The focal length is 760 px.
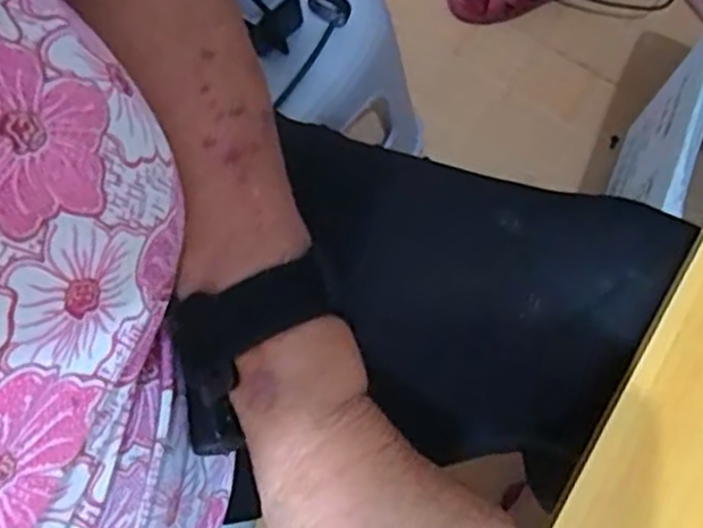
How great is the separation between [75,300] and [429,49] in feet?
2.712

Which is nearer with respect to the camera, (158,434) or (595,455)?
(158,434)

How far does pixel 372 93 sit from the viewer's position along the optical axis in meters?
0.703

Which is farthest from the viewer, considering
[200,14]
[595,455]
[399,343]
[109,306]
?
[399,343]

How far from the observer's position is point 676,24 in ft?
3.134

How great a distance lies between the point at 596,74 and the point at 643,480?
28.21 inches

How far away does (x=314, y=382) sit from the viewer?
10.11 inches

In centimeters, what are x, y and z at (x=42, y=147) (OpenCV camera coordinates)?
(-7.7, -3.0, 19.3)

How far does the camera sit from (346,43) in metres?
0.645

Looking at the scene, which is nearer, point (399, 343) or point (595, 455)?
point (595, 455)

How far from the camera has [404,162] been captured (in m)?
0.421

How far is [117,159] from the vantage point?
21.5 cm

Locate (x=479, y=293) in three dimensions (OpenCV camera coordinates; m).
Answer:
(0.063, 0.014, 0.374)

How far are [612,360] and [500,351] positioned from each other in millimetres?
54

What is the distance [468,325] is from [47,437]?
0.704 ft

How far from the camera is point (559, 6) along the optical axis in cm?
95.9

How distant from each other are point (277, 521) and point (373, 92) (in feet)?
1.680

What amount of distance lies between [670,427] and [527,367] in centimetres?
7.0

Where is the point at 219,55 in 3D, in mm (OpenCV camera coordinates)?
(-48, -77, 275)

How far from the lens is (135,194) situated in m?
0.220

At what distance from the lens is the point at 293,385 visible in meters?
0.255

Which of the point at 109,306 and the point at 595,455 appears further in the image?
the point at 595,455

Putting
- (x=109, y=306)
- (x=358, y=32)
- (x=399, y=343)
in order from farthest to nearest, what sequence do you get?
(x=358, y=32)
(x=399, y=343)
(x=109, y=306)
